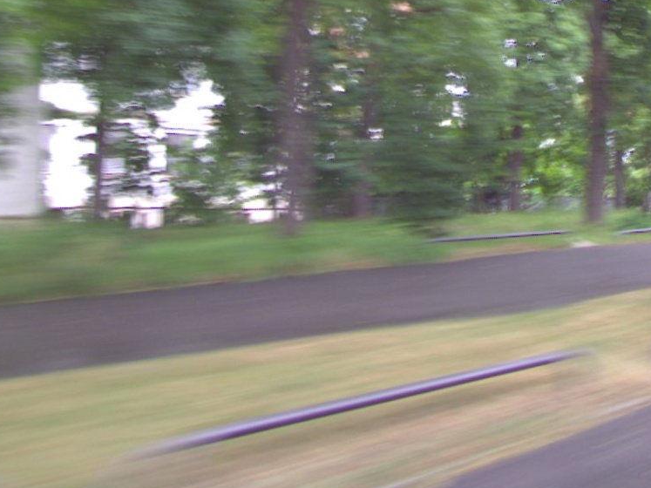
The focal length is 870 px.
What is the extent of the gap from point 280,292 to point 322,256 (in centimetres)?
203

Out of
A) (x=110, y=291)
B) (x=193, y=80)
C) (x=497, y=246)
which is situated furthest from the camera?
(x=193, y=80)

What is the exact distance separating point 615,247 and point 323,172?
1045cm

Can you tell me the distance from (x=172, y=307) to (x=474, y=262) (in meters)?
4.77

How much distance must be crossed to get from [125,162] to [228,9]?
6.64 m

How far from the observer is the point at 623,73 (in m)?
17.3

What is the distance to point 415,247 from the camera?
39.1ft

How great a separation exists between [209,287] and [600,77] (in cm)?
1165

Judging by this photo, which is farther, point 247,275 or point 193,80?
point 193,80

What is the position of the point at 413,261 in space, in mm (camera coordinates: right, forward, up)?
(1163, 11335, -214)

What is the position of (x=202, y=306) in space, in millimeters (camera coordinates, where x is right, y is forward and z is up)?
(-1111, 7943, -533)

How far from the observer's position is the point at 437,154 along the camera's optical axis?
1258 cm

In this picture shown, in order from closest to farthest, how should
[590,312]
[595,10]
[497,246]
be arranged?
[590,312], [497,246], [595,10]

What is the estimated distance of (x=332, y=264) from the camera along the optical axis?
10.8 metres

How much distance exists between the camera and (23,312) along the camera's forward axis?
7.56 meters

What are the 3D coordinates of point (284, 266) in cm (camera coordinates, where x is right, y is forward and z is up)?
(-48, 1039, -24)

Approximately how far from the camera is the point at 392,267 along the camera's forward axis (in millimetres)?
10698

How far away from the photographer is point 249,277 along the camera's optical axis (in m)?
9.72

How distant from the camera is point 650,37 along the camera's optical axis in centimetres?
1769

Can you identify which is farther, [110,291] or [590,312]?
[110,291]

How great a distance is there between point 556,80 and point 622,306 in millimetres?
20152

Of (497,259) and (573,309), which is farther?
(497,259)

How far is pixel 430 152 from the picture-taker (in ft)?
42.9
